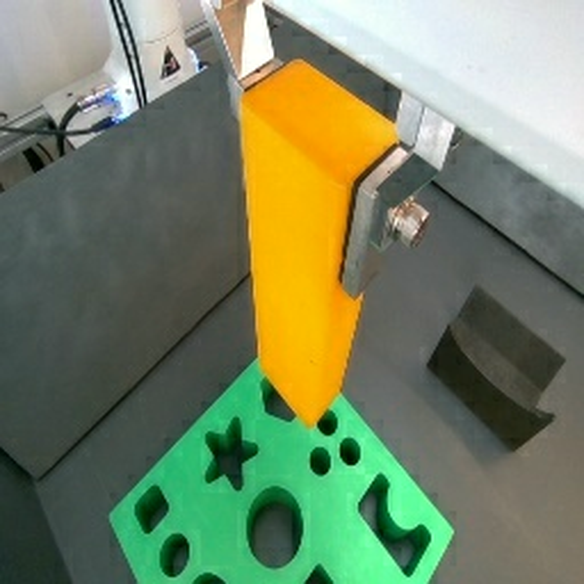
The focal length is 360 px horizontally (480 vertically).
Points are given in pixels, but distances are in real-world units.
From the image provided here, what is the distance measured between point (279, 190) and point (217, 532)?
27.5cm

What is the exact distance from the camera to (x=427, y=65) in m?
0.076

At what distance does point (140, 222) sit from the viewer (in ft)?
1.404

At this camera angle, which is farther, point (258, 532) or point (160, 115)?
point (160, 115)

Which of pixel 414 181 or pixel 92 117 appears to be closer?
pixel 414 181

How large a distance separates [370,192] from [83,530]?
408mm

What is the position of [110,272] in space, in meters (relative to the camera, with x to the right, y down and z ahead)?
(-0.203, -0.019, 0.414)

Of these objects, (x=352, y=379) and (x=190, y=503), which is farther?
(x=352, y=379)

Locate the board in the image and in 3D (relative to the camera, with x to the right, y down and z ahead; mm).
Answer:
[286,514], at (1, 174, 375)

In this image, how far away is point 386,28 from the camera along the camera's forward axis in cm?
7.9

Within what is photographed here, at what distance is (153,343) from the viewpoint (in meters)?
0.446

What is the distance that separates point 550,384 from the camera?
44.9 cm

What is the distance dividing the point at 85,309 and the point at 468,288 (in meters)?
0.506

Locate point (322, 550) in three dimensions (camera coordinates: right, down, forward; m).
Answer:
(0.034, 0.173, 0.320)

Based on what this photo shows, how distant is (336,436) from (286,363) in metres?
0.180

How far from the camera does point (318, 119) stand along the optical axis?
126mm

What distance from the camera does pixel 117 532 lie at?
0.323 m

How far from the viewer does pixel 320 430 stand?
1.328ft
